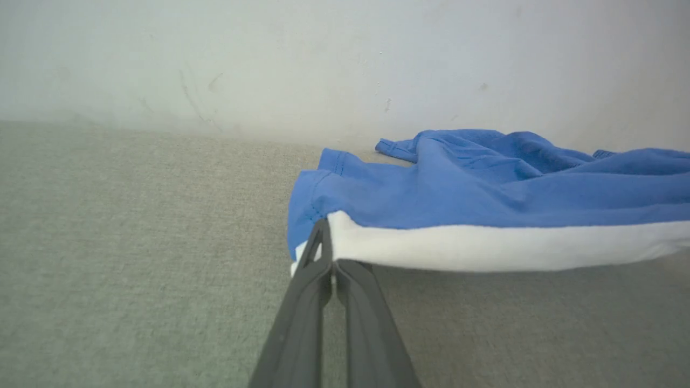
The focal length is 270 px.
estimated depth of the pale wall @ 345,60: 0.33 metres
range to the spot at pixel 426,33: 0.31 metres
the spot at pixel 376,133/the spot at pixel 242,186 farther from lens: the spot at pixel 376,133
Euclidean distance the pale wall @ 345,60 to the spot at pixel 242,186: 0.21 metres
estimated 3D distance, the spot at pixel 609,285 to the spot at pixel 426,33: 0.30 metres
